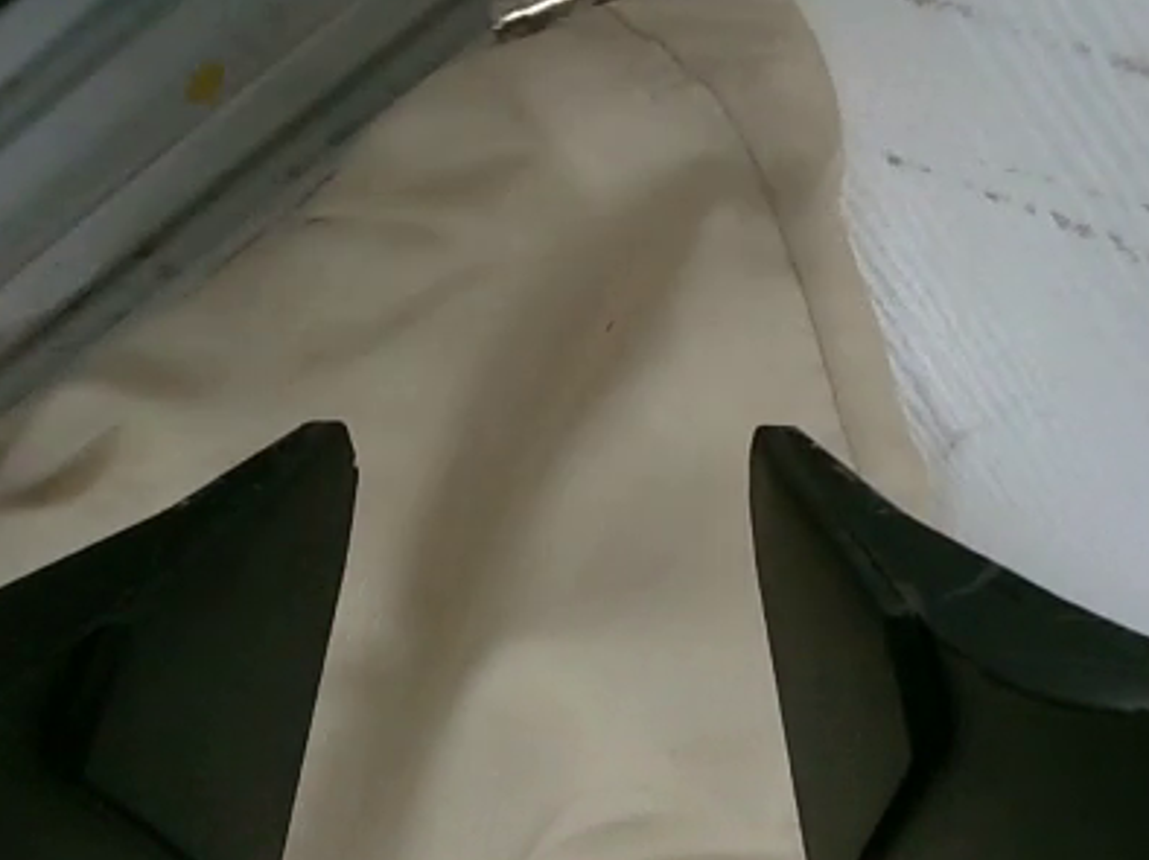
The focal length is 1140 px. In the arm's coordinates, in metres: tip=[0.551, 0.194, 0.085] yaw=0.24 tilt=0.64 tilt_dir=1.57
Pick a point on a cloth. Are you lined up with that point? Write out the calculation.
Cloth: at (567, 272)
Going straight down, the gripper lands at: (521, 329)
Error right in the image: about 0.008 m
Error up in the image: about 0.010 m
Image right, in the arm's axes = (cos(yaw), sin(yaw)) = (cos(0.24), sin(0.24)) = (0.971, 0.238)
Image up, in the arm's axes = (-sin(yaw), cos(yaw)) = (-0.238, 0.971)
Move = error right * image right + error up * image up = 0.008 * (0.971, 0.238) + 0.010 * (-0.238, 0.971) = (0.005, 0.012) m
New position = tip + move = (0.551, 0.194) + (0.005, 0.012) = (0.556, 0.206) m
Length of the move = sqrt(0.005^2 + 0.012^2) = 0.013 m
Lined up (within 0.02 m)? 0.013 < 0.02, so yes
